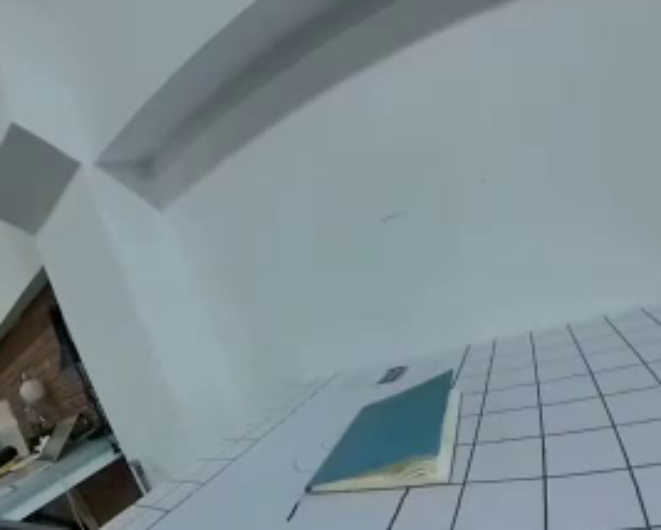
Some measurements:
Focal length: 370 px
What is the distance between the camera and the notebook at (389, 432)?
[A] 83.0 centimeters [B] 37.7 centimeters [C] 17.2 centimeters
-> B
Looking at this photo, would you say pixel (384, 484) is nearer to the camera than pixel (169, 115)?
[A] Yes [B] No
-> A
I'd like the distance from the camera to pixel (169, 375).
[A] 270.5 centimeters [B] 82.5 centimeters [C] 149.4 centimeters [D] 489.7 centimeters
-> B
